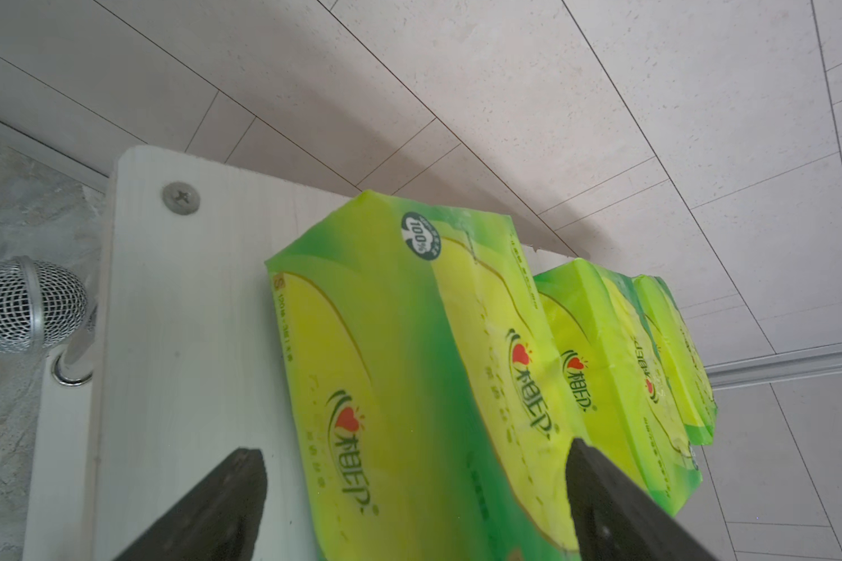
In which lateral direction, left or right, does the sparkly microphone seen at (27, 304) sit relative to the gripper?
left
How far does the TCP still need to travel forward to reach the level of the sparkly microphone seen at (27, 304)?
10 centimeters
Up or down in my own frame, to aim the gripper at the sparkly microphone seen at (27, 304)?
down
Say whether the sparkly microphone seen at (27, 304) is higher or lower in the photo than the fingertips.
higher
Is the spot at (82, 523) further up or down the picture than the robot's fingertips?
down
